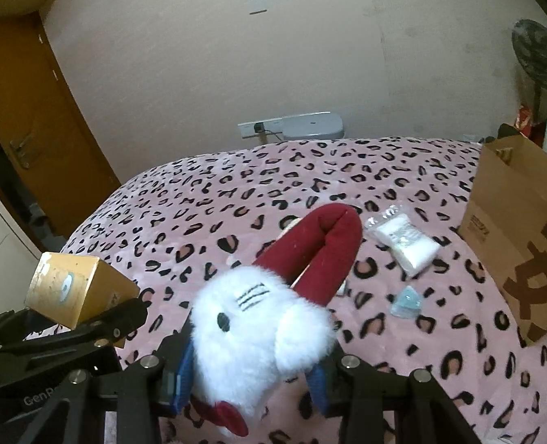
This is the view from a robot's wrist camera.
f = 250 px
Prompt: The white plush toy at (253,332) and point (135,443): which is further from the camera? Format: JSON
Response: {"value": "white plush toy at (253,332)"}

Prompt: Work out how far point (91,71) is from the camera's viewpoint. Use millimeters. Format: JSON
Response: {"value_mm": 1113}

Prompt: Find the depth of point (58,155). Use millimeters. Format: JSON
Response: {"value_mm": 1119}

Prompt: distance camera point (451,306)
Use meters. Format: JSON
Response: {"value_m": 0.251}

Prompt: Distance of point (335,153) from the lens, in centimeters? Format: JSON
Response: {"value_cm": 60.4}

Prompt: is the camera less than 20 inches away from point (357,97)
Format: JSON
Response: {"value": false}

